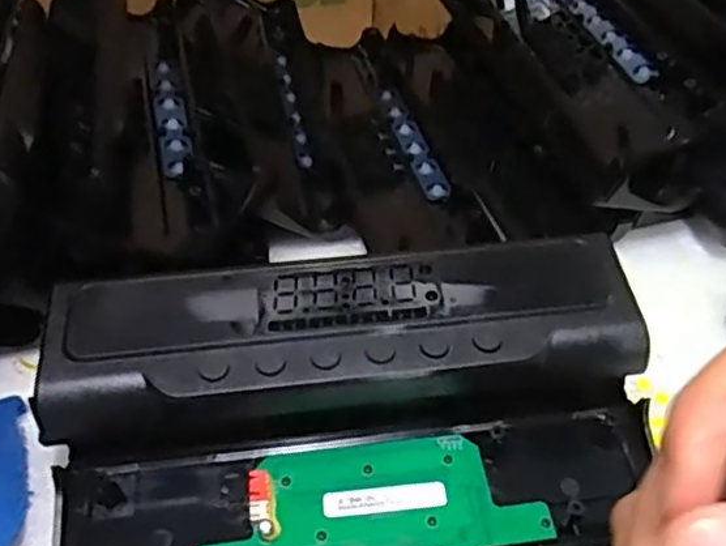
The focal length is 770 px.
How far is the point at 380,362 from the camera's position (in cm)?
30.5

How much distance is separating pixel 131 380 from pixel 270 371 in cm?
5.4

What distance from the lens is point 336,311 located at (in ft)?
1.052

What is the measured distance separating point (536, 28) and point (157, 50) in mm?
251

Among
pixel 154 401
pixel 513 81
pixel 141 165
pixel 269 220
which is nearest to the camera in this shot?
pixel 154 401

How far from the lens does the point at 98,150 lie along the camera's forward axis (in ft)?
1.189

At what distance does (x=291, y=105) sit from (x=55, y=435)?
0.277 metres

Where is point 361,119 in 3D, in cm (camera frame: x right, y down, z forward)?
(-0.1, -10.0, 50.9)

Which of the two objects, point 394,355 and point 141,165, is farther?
point 141,165

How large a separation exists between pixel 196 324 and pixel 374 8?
2.929 ft

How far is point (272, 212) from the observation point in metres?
0.406

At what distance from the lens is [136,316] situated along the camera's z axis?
319mm

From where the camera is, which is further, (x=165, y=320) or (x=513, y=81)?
(x=513, y=81)

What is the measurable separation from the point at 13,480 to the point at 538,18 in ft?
1.383

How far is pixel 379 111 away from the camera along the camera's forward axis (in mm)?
518

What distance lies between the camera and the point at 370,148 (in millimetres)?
488

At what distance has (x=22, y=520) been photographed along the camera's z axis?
1.029 feet

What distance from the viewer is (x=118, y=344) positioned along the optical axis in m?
0.311

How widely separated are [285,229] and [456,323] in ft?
0.424

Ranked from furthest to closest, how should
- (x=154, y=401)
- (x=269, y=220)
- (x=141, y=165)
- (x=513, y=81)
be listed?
(x=513, y=81)
(x=141, y=165)
(x=269, y=220)
(x=154, y=401)

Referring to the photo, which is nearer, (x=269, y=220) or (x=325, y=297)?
(x=325, y=297)

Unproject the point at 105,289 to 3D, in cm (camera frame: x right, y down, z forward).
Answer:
(-10.7, 0.7, 32.6)

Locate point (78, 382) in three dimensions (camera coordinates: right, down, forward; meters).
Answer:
(-0.110, 0.042, 0.302)
